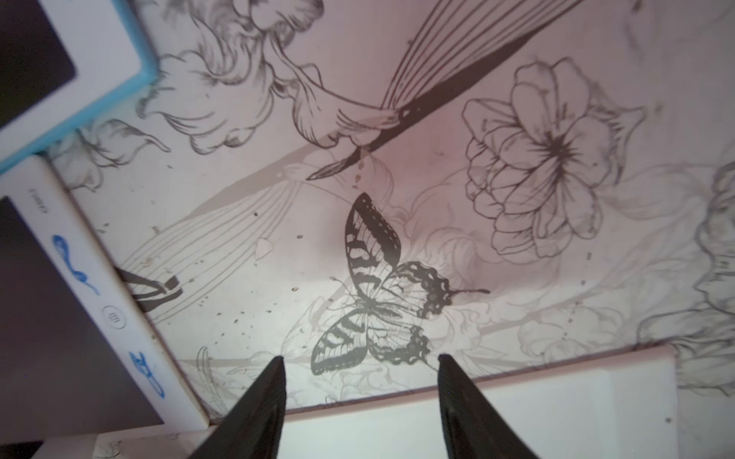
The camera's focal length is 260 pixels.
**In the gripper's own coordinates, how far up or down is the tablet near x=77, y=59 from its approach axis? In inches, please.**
3.8 inches up

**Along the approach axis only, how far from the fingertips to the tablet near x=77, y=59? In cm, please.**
5.4 centimeters

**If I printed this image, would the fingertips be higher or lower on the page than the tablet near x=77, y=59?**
lower

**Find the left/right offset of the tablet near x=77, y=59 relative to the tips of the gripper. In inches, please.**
4.4 inches left

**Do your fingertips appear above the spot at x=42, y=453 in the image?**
yes

